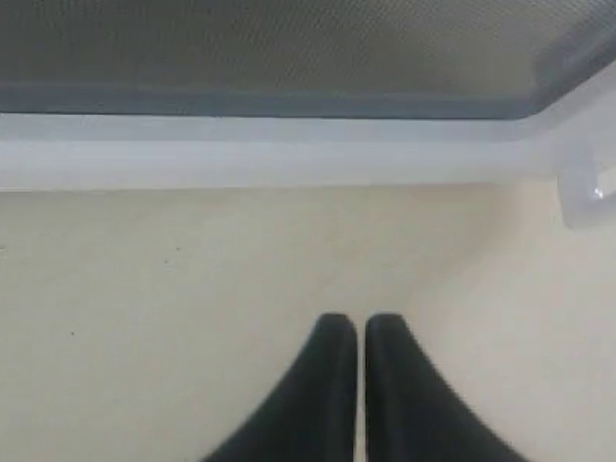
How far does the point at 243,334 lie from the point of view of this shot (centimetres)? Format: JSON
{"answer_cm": 35.4}
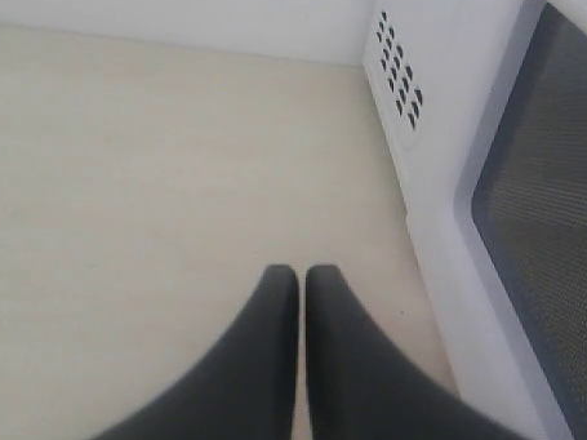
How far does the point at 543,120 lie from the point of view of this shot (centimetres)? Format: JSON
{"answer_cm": 28.5}
